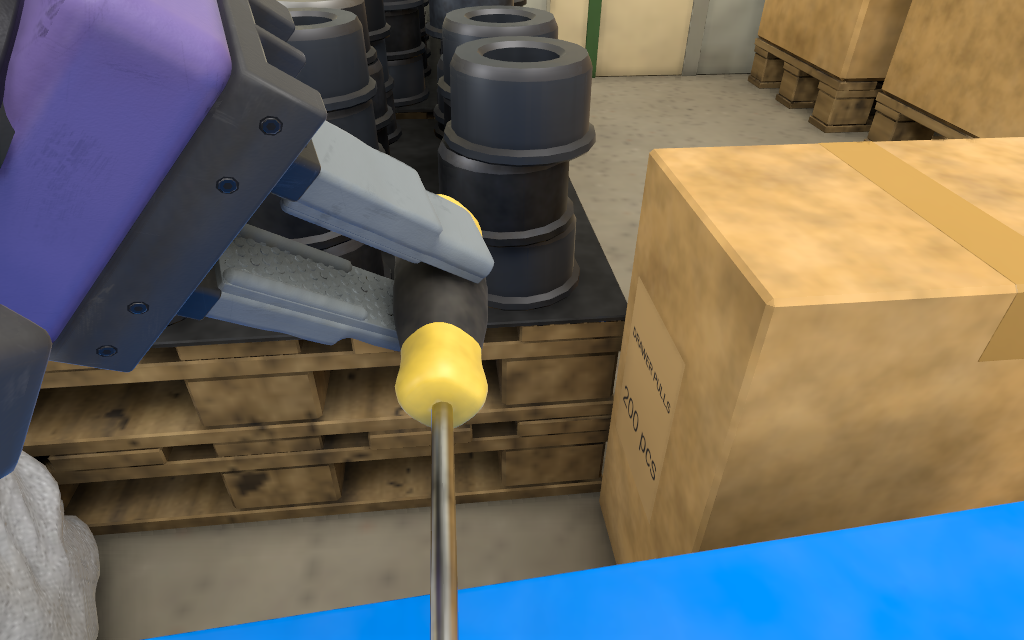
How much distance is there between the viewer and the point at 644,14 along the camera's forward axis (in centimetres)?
196.3

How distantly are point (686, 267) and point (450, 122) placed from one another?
0.241 m

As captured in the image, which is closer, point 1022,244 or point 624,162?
point 1022,244

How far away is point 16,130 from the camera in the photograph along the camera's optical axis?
0.373ft

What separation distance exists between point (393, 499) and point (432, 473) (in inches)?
21.15

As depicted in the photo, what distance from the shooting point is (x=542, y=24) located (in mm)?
566

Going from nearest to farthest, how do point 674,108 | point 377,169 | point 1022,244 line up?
1. point 377,169
2. point 1022,244
3. point 674,108

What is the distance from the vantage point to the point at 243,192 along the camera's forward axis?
0.142 metres

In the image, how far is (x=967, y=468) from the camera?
39.4cm

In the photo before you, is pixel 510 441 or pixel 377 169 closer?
pixel 377 169

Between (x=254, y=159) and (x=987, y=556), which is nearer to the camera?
(x=254, y=159)

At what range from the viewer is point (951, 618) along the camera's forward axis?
20.3 centimetres

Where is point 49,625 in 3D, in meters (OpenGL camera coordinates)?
(-0.348, -0.230, -0.475)

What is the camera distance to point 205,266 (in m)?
0.154

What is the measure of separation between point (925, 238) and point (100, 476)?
0.697 meters

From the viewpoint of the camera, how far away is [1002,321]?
32.2 centimetres

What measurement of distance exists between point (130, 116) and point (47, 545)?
1.790 ft

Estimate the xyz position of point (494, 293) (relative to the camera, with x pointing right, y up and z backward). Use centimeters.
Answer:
(-1.5, 2.3, -55.7)

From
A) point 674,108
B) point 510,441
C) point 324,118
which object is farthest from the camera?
point 674,108

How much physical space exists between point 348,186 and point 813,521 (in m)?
0.380

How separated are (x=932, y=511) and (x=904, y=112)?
1.324 m

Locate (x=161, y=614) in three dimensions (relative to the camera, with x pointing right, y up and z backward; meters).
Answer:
(-0.324, -0.272, -0.584)

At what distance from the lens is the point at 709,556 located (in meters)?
0.220
